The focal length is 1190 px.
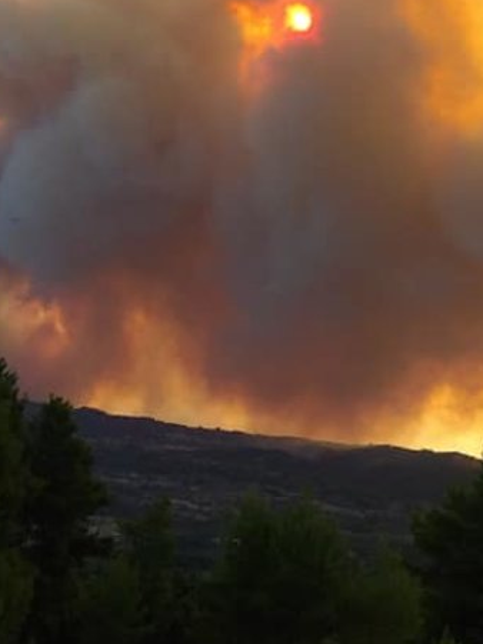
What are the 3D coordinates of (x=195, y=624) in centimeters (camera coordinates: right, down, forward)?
(-123, 843, 3422)

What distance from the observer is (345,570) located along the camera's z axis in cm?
3280

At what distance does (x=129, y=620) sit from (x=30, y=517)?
402 cm

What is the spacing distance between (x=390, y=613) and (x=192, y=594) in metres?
6.67

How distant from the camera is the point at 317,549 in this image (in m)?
32.5

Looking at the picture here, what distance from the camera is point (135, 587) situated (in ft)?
108

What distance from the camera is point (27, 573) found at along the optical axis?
1116 inches

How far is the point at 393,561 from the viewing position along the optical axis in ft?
111

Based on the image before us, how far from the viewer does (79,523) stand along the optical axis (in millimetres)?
35047

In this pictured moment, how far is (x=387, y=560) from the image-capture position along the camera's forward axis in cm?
3378

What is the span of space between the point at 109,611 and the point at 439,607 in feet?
41.8

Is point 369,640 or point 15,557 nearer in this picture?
point 15,557

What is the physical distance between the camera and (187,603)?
116 ft

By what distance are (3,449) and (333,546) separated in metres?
9.20

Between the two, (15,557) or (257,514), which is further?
(257,514)

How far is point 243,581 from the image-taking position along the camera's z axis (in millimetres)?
32789

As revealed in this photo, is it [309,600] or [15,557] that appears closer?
[15,557]

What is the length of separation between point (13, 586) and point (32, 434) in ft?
38.7

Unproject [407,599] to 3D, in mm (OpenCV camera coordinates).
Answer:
(4524, 7477, 32510)

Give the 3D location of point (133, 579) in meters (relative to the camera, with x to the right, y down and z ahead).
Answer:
(-2.83, 6.86, 32.90)

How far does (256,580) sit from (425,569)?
11089 mm
